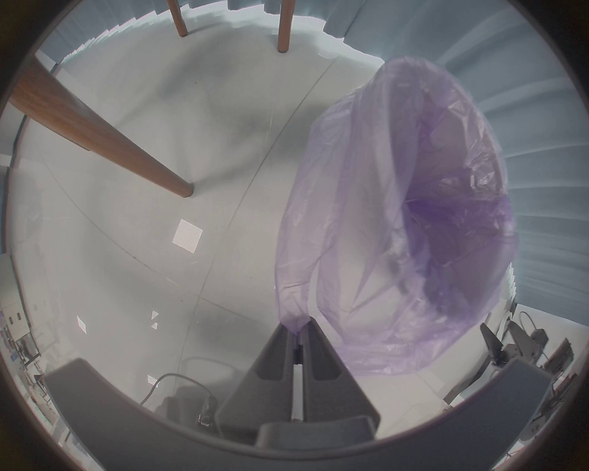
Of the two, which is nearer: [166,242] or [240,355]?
[166,242]

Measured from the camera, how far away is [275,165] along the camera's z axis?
0.934ft

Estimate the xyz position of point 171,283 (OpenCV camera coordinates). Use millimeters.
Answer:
(-249, 97, 265)

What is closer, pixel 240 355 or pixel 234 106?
pixel 234 106

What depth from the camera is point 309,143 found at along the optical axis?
11.48 inches

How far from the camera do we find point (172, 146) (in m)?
0.24

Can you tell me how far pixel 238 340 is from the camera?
294mm

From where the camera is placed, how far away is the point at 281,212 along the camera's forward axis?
0.30 metres

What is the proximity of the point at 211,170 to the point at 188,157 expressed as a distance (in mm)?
60

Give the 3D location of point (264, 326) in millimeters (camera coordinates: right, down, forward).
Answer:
(-62, 189, 302)

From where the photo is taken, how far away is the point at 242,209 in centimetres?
28.1

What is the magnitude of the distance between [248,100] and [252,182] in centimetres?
18.6

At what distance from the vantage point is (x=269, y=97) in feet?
0.88

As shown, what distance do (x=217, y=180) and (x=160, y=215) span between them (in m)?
0.14

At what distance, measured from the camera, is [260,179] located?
0.28 meters

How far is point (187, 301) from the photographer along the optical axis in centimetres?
27.2

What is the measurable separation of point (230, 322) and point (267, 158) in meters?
0.34

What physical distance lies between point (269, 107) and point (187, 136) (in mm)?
177

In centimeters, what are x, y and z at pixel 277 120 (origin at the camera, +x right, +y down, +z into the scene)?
(-3.5, -23.2, 27.7)

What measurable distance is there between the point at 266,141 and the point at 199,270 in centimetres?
28.2
